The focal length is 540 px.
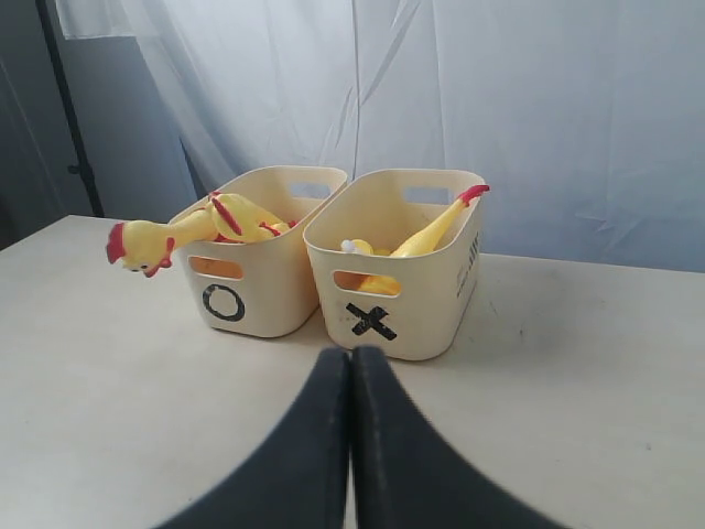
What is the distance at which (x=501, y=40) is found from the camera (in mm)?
799

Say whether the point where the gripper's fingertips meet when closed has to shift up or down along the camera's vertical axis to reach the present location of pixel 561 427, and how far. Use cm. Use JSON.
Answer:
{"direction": "down", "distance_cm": 14.3}

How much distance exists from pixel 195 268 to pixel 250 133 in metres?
0.56

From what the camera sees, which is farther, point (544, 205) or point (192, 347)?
point (544, 205)

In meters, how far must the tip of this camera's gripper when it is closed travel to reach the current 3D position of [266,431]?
0.47

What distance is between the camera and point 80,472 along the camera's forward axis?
53.8 centimetres

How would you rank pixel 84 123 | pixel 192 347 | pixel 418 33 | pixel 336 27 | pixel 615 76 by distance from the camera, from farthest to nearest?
1. pixel 84 123
2. pixel 336 27
3. pixel 418 33
4. pixel 615 76
5. pixel 192 347

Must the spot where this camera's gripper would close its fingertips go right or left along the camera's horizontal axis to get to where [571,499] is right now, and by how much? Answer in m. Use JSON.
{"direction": "right", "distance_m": 0.179}

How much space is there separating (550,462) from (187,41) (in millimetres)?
1006

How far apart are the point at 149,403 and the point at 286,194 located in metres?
0.37

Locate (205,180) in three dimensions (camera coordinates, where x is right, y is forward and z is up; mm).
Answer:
(-354, 1321, 147)

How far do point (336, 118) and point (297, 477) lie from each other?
974 mm

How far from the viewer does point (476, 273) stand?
2.412ft

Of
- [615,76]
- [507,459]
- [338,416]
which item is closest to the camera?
[338,416]

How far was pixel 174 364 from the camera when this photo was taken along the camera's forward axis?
2.198 ft

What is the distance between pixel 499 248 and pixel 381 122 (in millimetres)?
305

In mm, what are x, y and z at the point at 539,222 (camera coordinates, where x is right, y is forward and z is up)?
(311, 899, 31)

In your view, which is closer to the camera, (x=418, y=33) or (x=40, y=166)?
(x=418, y=33)

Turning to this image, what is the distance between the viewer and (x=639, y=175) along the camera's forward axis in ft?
2.61

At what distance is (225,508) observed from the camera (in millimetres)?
63

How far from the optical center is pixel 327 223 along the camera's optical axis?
67.6cm

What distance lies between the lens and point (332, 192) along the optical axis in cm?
79.8

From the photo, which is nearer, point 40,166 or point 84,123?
point 84,123

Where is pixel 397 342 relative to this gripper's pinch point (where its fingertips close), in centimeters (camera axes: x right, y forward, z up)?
(5.2, 48.7, -8.2)

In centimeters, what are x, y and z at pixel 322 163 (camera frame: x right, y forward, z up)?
(-5.8, 107.9, 15.4)

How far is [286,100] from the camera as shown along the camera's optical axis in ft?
3.45

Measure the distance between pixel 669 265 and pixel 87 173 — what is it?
125.3cm
